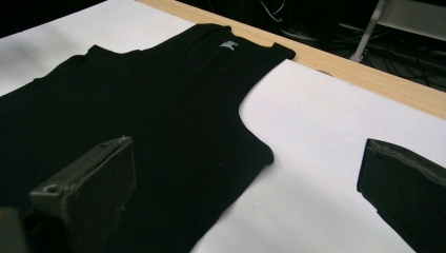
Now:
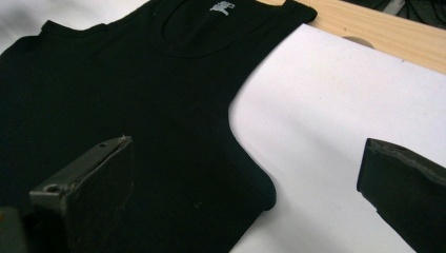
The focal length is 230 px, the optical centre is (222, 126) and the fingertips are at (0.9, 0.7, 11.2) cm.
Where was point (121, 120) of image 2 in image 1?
[157, 114]
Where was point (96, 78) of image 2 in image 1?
[136, 86]
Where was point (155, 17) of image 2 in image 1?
[179, 48]
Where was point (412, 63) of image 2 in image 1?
[357, 86]
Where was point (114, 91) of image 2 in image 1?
[151, 95]
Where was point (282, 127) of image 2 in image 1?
[275, 119]
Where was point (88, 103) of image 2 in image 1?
[131, 102]
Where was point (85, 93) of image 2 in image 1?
[129, 95]
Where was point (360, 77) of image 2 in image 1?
[325, 93]
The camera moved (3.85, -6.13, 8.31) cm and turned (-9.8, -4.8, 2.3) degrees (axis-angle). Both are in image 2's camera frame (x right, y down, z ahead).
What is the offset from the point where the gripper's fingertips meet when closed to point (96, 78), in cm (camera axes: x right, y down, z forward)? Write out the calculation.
In image 1: (136, 86)
Lens distortion: small
Without the rotation = (136, 86) rotated by (9.8, 4.8, -2.3) degrees = (152, 49)
Disparity in x = 152 - 96 = 56 px
Pixels from centre = 152 - 222 = -70 px
Depth = (focal length · move right - pixels from centre · move ahead) / disparity = (230 · 3.85 - (-70) · 8.31) / 56 = (885.5 - (-581.7)) / 56 = 1467.2 / 56 = 26.2 cm
Right of the camera ≈ -14.6 cm
Down from the camera ≈ -5.5 cm
From the fingertips = (right, down, depth) - fingertips = (-14.6, -5.5, 26.2) - (0.9, 0.7, 11.2) = (-15.5, -6.2, 15.0) cm
Between the fingers? no
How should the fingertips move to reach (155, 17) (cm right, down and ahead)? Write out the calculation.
In image 1: (179, 48)
Lens distortion: small
Without the rotation = (179, 48) rotated by (9.8, 4.8, -2.3) degrees = (192, 4)
Disparity in x = 192 - 155 = 37 px
Pixels from centre = 192 - 222 = -30 px
Depth = (focal length · move right - pixels from centre · move ahead) / disparity = (230 · 3.85 - (-30) · 8.31) / 37 = (885.5 - (-249.3)) / 37 = 1134.8 / 37 = 30.7 cm
Right of the camera ≈ -9.1 cm
Down from the camera ≈ -14.7 cm
From the fingertips = (right, down, depth) - fingertips = (-9.1, -14.7, 30.7) - (0.9, 0.7, 11.2) = (-10.0, -15.4, 19.5) cm
Between the fingers? no
